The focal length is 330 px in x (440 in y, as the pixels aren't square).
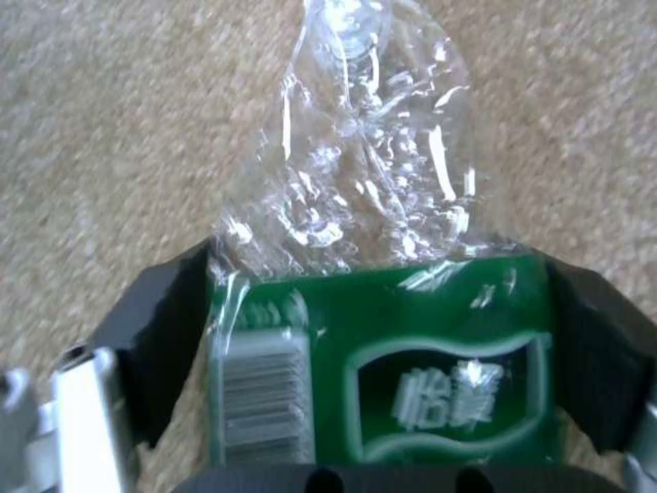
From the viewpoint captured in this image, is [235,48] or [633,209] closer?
[633,209]

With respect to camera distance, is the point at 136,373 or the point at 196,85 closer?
the point at 136,373

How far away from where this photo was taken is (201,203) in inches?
5.14

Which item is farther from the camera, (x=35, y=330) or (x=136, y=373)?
(x=35, y=330)

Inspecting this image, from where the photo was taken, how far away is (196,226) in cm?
12.8

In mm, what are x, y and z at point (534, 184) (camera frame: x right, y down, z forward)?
(76, -17, 122)

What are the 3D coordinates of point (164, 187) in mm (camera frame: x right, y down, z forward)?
(-65, -17, 132)

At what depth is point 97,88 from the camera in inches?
5.84

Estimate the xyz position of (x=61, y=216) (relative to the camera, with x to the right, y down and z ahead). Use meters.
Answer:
(-0.108, -0.009, 0.134)

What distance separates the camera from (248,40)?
149mm

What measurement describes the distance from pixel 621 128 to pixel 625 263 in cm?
3.9

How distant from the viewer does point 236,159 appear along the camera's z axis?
0.134 meters

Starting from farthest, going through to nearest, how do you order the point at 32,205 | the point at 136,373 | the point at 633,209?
the point at 32,205 > the point at 633,209 > the point at 136,373

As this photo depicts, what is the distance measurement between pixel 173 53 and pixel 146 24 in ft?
0.071

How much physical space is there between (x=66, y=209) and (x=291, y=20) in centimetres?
11.4

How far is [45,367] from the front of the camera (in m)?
0.118

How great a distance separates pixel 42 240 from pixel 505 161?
0.601 feet

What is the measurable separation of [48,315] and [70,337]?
0.50 inches

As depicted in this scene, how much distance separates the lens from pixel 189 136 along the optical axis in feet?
0.451

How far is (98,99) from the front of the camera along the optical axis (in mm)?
147

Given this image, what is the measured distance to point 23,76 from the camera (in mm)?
154

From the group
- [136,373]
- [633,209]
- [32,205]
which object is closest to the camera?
[136,373]

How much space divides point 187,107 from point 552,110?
14.7 centimetres
